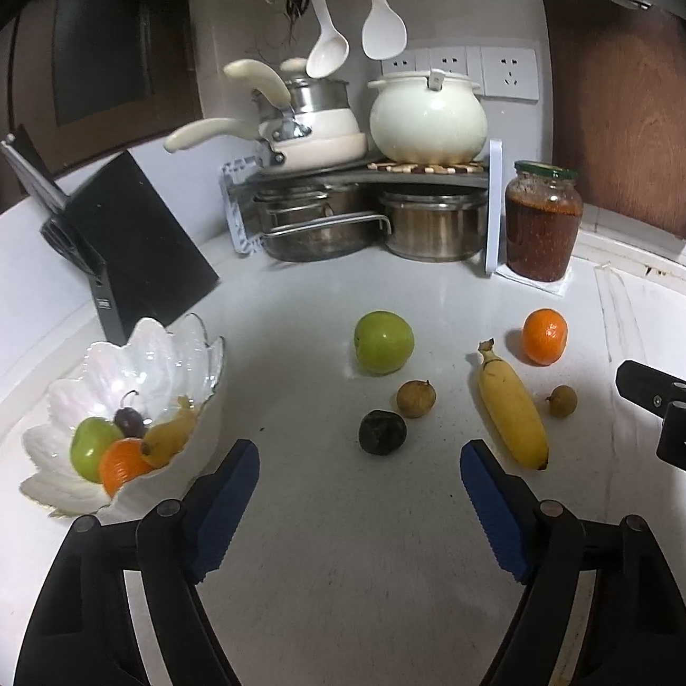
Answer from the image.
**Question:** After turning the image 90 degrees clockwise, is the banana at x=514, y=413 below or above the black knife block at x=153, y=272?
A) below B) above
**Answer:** A)

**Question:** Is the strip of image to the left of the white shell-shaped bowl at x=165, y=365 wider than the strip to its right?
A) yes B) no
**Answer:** B)

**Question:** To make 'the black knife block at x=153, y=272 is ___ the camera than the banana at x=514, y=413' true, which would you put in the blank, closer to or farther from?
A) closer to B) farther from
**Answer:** B)

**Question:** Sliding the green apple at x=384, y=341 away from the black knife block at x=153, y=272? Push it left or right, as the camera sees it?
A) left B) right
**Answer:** B)

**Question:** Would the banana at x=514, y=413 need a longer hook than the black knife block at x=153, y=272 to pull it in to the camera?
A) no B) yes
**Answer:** A)

